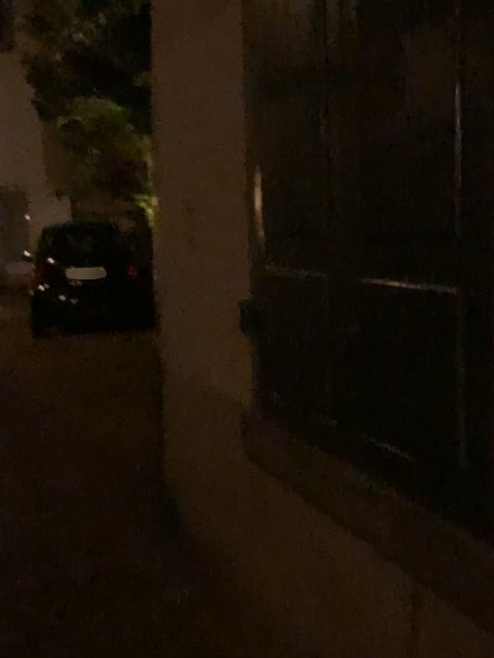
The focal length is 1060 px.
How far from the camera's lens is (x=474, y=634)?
2.02m

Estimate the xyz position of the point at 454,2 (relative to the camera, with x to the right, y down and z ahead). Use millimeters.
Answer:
(388, -608, 1962)

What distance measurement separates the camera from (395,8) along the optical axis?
2184 mm

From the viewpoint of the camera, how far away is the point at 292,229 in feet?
9.44

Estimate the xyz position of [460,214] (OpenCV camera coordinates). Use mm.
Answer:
(405, -217, 2002)

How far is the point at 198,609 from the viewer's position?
3939mm

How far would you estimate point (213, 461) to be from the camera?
3.81m

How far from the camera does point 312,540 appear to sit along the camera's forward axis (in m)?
2.87

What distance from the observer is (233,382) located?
11.9 feet

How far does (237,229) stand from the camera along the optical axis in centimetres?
365

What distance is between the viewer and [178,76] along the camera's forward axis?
3688 millimetres

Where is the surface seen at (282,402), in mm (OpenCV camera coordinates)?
(102, 211, 3041)

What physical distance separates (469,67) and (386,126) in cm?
36
